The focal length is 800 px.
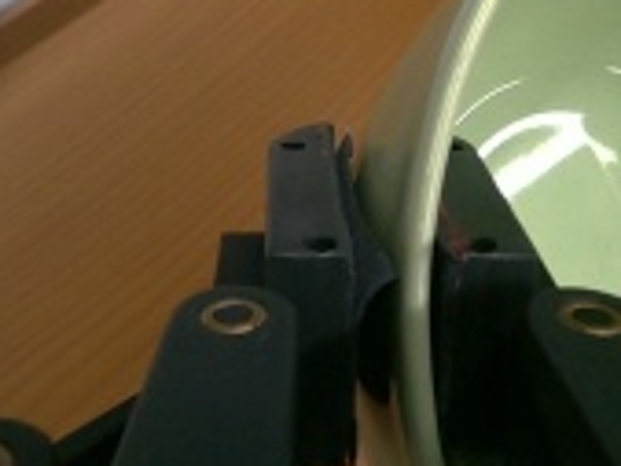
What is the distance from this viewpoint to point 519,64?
0.531ft

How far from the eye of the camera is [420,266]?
0.082 m

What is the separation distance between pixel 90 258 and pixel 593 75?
0.402 ft

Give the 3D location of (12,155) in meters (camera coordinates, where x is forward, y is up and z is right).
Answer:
(0.188, 0.019, -0.071)

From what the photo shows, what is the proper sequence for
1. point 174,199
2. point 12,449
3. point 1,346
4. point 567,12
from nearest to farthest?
point 12,449 < point 567,12 < point 1,346 < point 174,199

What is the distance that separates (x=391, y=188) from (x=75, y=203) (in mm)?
124

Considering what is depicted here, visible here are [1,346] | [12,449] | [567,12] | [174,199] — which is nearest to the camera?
[12,449]

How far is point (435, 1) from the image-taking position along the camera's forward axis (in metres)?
0.245

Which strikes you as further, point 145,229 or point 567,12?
point 145,229

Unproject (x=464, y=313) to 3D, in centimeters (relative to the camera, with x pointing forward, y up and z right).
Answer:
(7.9, -0.8, 1.5)

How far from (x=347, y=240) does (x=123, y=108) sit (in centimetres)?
13.4

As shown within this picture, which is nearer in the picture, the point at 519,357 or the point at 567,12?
the point at 519,357

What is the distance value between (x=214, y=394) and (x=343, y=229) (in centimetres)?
2.6

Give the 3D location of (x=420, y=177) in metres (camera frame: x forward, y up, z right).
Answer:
(0.083, 0.006, 0.011)

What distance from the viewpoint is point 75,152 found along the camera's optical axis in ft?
0.638

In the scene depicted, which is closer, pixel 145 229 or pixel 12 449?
pixel 12 449

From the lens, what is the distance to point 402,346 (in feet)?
0.266

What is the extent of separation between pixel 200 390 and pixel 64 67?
15.2 centimetres

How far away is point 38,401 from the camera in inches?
7.20

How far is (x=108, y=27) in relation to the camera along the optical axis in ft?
0.663

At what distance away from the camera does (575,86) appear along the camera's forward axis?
0.558ft

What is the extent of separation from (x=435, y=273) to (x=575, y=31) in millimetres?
99

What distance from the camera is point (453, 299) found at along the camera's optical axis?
0.079 metres
